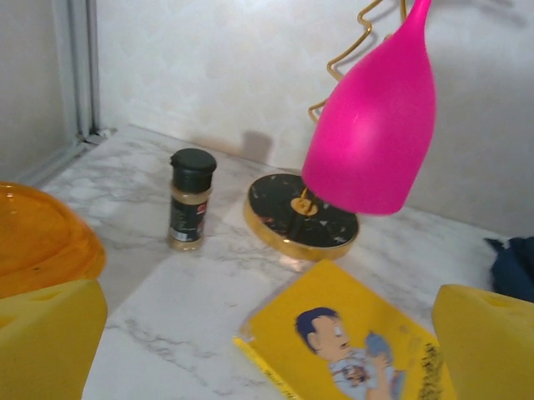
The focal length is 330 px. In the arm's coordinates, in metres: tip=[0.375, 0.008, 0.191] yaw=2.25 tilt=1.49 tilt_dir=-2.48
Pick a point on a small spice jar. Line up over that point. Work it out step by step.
Small spice jar: at (190, 199)
Spot straight below the gripper: below the picture
Offset right in the picture ≈ -0.050 m
Offset up in the picture ≈ 0.185 m
Picture right, in the arm's axes = (cos(yaw), sin(yaw)) = (cos(2.25), sin(2.25)) = (-0.628, 0.778)
Picture up, in the arm's axes = (-sin(yaw), cos(yaw)) = (-0.778, -0.628)
Move = offset right · picture right + offset up · picture up = -0.050 · (-0.628, 0.778) + 0.185 · (-0.778, -0.628) = (-0.113, -0.155) m
New position = tip + move = (0.375, 0.008) + (-0.113, -0.155) = (0.262, -0.147) m
Length of the move = √((-0.113)² + (-0.155)²) = 0.192 m
Lined up to begin with (within 0.02 m)? 0.192 ≥ 0.02, so no
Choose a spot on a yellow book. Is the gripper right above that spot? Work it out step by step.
Yellow book: at (367, 342)
Spot straight below the gripper: below the picture
Offset right in the picture ≈ 0.131 m
Offset up in the picture ≈ 0.109 m
Picture right, in the arm's axes = (cos(yaw), sin(yaw)) = (cos(2.25), sin(2.25)) = (-0.628, 0.778)
Picture up, in the arm's axes = (-sin(yaw), cos(yaw)) = (-0.778, -0.628)
Move = offset right · picture right + offset up · picture up = 0.131 · (-0.628, 0.778) + 0.109 · (-0.778, -0.628) = (-0.167, 0.033) m
New position = tip + move = (0.375, 0.008) + (-0.167, 0.033) = (0.208, 0.041) m
Length of the move = √((-0.167)² + 0.033²) = 0.170 m
Lined up (within 0.02 m)? 0.170 ≥ 0.02, so no
